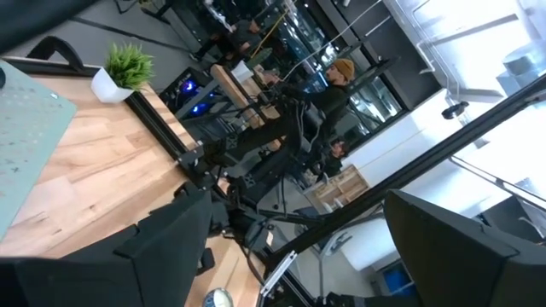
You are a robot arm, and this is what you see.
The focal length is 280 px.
So how far is the surface at (x=393, y=217) from the surface at (x=308, y=220), in m? Digits only.
Answer:
0.68
What's the distance from my viewpoint to the surface at (x=224, y=76), in m? Digits only.
Answer:
1.80
From this vantage point, how far off is the surface at (x=393, y=217), in m? Digits only.
Answer:
0.10
i need the depth for the surface at (x=96, y=174)
(Unit: m) Digits only.
Answer:
0.52
What's the camera's distance to the surface at (x=418, y=39), in m? Digits only.
Answer:
3.19
